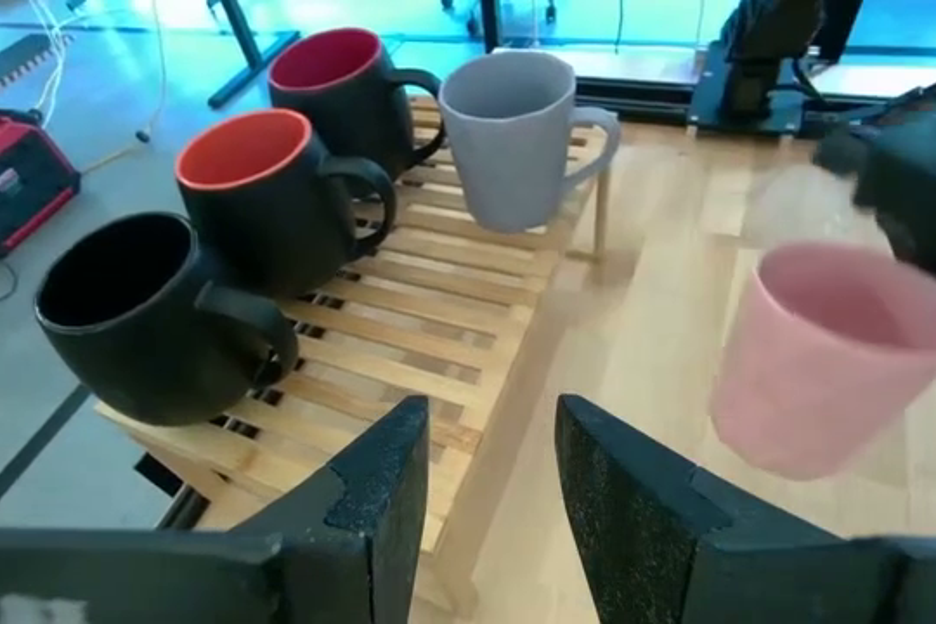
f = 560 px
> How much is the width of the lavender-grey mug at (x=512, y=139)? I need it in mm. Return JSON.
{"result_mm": 98}
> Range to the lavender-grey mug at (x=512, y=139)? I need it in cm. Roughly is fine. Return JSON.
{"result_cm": 35}
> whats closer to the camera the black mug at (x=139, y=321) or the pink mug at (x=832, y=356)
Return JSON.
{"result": "pink mug"}
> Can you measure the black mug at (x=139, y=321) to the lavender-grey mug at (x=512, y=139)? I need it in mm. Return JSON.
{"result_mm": 234}
